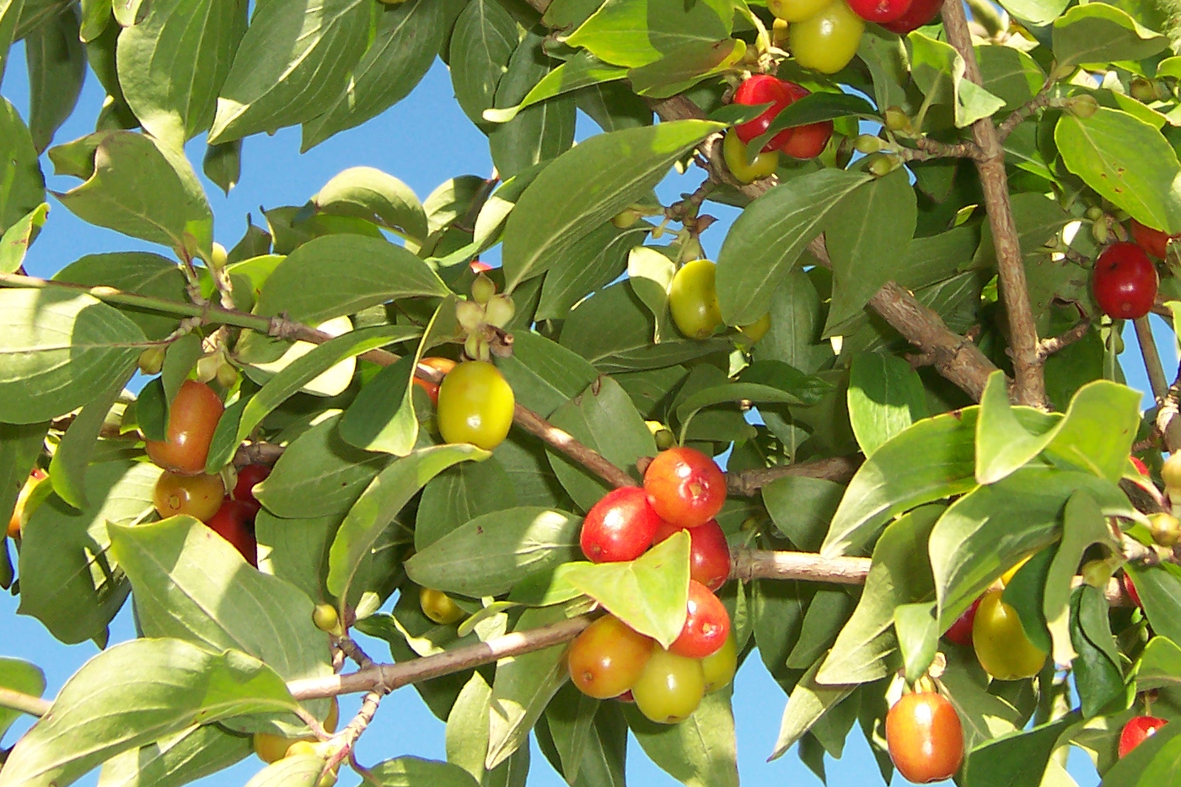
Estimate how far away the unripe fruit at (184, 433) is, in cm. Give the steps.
Opposite edges: (199, 381), (171, 471)
True size: about 2.0 cm
Size in pixels = sqrt((199 - 171)^2 + (471 - 381)^2) = 94 px
Focal length: about 2240 px
Depth = focal length * true size / size in pixels = 2240 * 2.0 / 94 = 47.7 cm
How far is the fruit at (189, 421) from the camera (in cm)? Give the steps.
Opposite edges: (200, 382), (171, 471)
True size: about 2.0 cm
Size in pixels = sqrt((200 - 171)^2 + (471 - 382)^2) = 94 px
Depth = focal length * true size / size in pixels = 2240 * 2.0 / 94 = 47.7 cm
